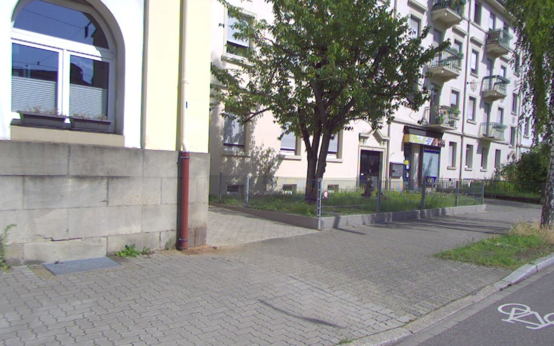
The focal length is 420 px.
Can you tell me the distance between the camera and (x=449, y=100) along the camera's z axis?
27.1 meters

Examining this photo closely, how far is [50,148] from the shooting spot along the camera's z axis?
5.41 metres

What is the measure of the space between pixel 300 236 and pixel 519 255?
4023 millimetres

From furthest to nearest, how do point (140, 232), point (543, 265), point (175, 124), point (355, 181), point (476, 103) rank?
point (476, 103) > point (355, 181) > point (543, 265) > point (175, 124) > point (140, 232)

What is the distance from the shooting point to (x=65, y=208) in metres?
5.57

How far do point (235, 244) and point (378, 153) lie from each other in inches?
642

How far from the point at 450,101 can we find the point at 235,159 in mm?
17723

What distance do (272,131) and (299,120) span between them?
3871 millimetres

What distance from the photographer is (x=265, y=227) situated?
920 centimetres

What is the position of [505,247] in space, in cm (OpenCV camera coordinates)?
(449, 142, 841)

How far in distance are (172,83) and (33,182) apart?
8.29 feet

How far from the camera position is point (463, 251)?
25.2ft

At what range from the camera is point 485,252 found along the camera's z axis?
309 inches

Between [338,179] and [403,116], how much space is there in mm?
6416

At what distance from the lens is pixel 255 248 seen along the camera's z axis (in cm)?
725

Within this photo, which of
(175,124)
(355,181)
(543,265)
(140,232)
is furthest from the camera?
(355,181)

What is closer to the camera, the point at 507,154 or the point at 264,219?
the point at 264,219

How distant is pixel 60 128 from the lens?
569 centimetres

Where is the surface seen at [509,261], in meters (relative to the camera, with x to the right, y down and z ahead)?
(3.99, 1.47, 7.33)

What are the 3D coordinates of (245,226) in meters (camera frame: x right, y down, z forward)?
(-0.70, 1.13, 9.18)

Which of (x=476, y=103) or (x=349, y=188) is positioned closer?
(x=349, y=188)

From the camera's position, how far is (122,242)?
6.14 meters

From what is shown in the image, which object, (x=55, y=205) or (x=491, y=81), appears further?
(x=491, y=81)
